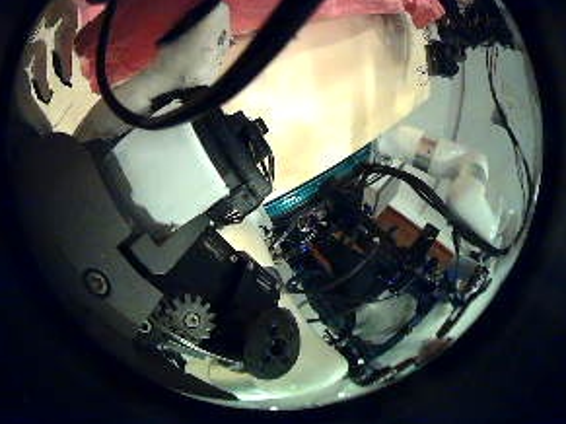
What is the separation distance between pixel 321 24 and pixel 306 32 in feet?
0.097

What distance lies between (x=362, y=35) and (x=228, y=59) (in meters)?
0.217

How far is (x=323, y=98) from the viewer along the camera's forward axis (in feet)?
0.486

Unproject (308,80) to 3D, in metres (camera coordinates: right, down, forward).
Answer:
(0.034, -0.147, 0.123)

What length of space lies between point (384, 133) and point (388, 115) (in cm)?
6.2

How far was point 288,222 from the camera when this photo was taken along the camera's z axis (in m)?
0.394

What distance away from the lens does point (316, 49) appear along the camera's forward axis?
0.095 metres

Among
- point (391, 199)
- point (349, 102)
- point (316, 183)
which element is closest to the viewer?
point (349, 102)

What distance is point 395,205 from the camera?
4.631ft

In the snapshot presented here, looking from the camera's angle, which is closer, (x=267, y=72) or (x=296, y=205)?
(x=267, y=72)

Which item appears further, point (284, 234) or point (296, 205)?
point (284, 234)

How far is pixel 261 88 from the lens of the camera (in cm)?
11.1

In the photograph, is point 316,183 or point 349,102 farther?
point 316,183

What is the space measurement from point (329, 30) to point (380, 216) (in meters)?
1.737

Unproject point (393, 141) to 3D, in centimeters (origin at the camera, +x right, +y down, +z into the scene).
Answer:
(28.6, -14.4, 29.1)

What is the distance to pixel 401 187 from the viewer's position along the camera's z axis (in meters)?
1.261

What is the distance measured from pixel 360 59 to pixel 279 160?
0.208 metres

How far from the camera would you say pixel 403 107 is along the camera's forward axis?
0.256 m

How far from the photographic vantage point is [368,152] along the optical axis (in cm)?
35.6

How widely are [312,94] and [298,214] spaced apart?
287 millimetres

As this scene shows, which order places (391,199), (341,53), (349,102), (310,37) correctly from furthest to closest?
1. (391,199)
2. (349,102)
3. (341,53)
4. (310,37)

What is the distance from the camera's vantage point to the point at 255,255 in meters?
0.218

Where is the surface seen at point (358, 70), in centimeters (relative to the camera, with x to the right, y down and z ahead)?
(12.7, -19.5, 13.7)
